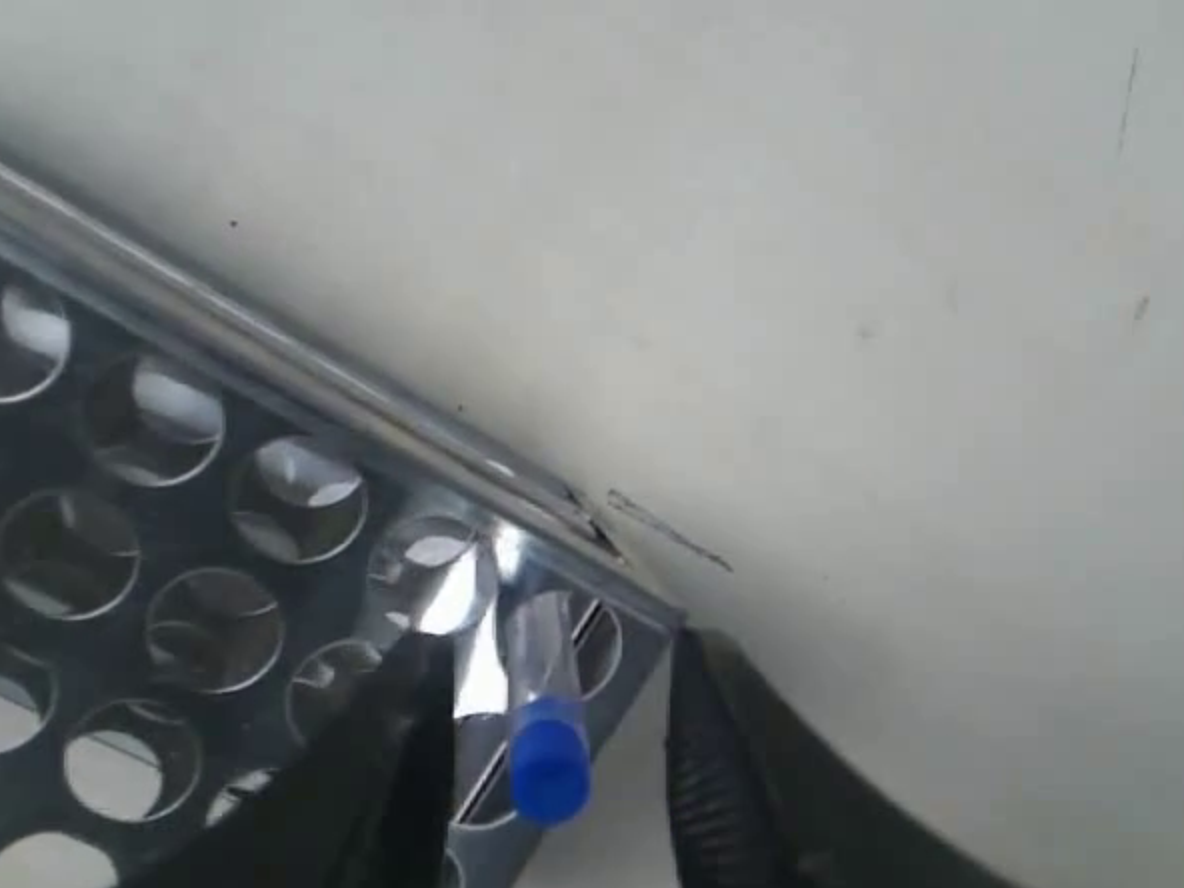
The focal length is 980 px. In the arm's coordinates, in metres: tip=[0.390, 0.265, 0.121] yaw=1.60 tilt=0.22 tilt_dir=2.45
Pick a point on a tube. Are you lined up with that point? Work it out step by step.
Tube: pixel (545, 727)
Where the gripper would land: (517, 558)
Gap right in the image ≈ 0.002 m
Gap up in the image ≈ -0.017 m
Image right, in the arm's axes = (cos(yaw), sin(yaw)) = (cos(1.60), sin(1.60)) = (-0.029, 1.000)
Image up, in the arm's axes = (-sin(yaw), cos(yaw)) = (-1.000, -0.029)
Move = gap right · image right + gap up · image up = 0.002 · (-0.029, 1.000) + (-0.017) · (-1.000, -0.029) = (0.017, 0.002) m
Target = tip + move = (0.390, 0.265) + (0.017, 0.002) = (0.407, 0.267) m
Distance to move = √(0.017² + 0.002²) = 0.017 m
Lined up (within 0.02 m)? 0.017 < 0.02, so yes
